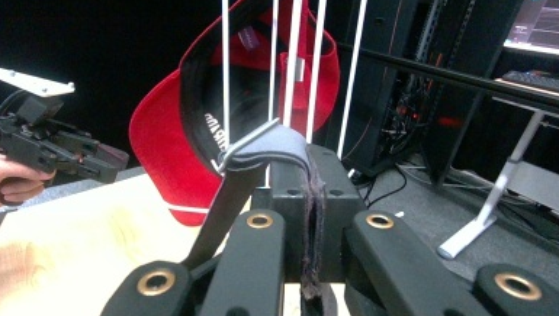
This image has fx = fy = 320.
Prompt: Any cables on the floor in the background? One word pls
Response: Yes

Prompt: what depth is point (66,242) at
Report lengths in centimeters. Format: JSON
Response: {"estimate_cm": 48.5}

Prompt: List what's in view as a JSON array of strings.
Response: ["red and black cap", "white rods", "wooden tabletop", "black gripper", "grey strap", "hand", "black handheld device", "cables", "grey carpet", "black equipment rack"]

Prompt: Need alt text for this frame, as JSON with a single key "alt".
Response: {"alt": "Gripper view of a red and black cap behind upright white rods at a wooden table, with a hand holding a black device on the left."}

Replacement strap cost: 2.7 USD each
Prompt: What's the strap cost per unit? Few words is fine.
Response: 2.7 USD each

